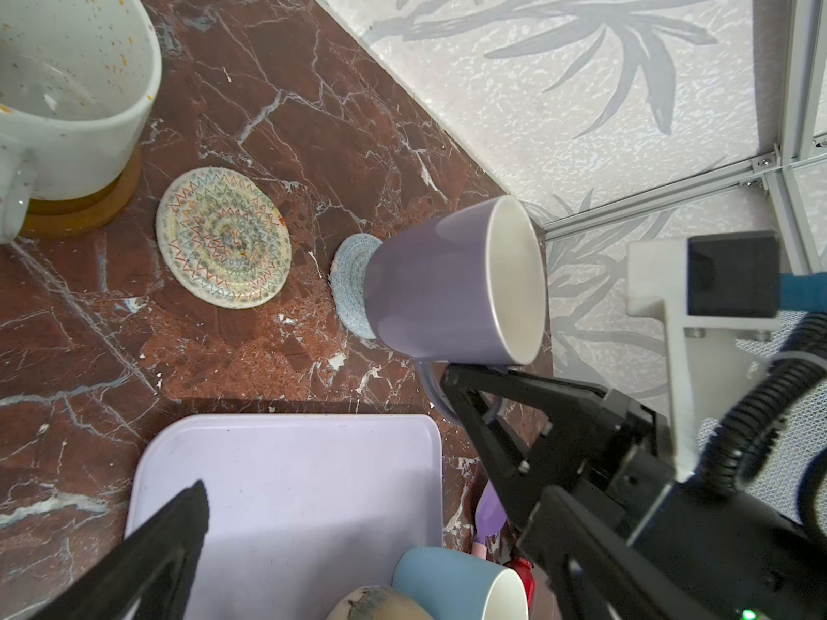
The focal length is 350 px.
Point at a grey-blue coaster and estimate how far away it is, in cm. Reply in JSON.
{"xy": [349, 290], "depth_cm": 35.6}
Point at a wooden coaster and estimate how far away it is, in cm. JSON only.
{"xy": [92, 210], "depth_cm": 21.3}
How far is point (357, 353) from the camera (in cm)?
36.0
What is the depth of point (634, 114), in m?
0.56
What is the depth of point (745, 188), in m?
0.63
